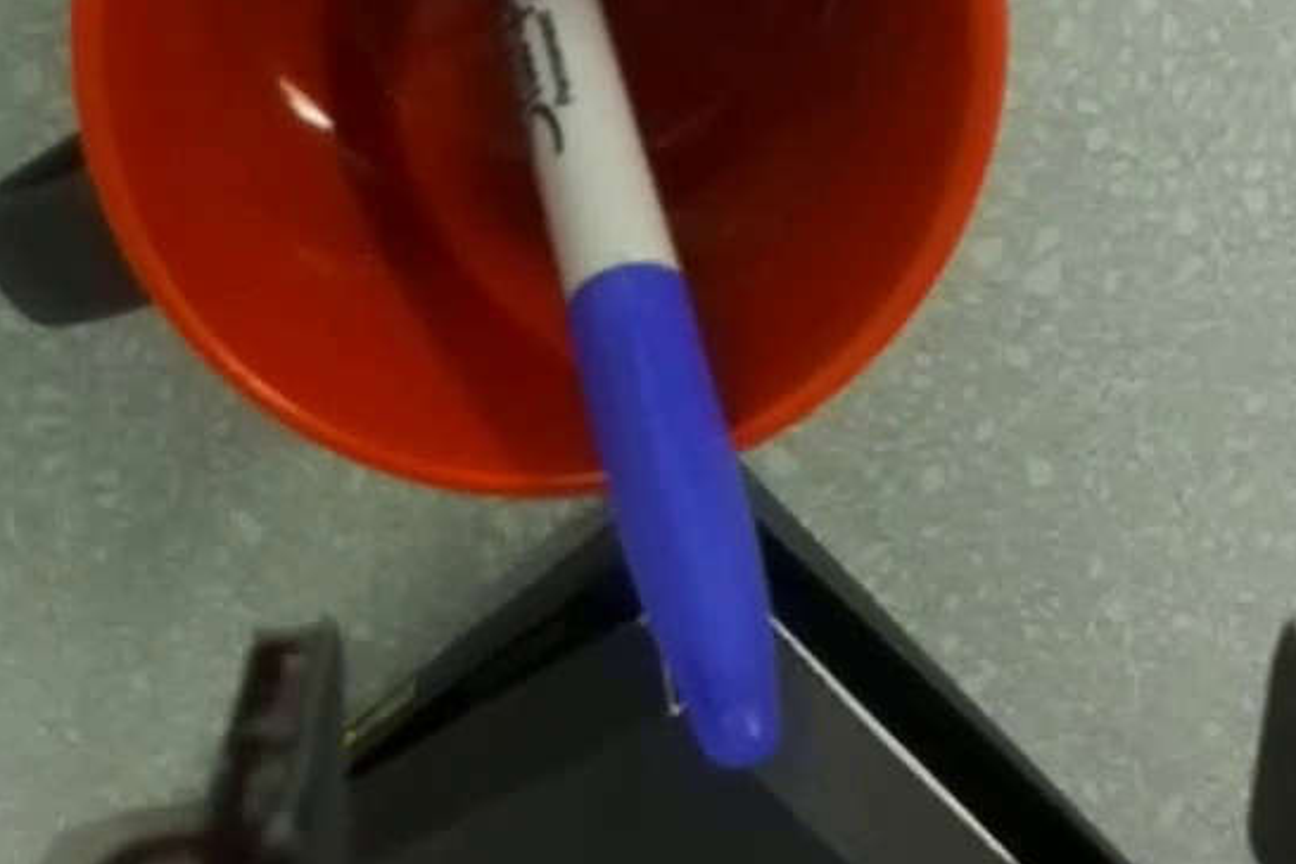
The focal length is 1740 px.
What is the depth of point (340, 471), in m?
0.28
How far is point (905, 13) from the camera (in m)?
0.18
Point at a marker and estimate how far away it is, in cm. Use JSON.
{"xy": [661, 399], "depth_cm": 17.0}
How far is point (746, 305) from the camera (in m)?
0.20
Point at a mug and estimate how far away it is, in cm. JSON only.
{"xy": [264, 70], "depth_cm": 22.0}
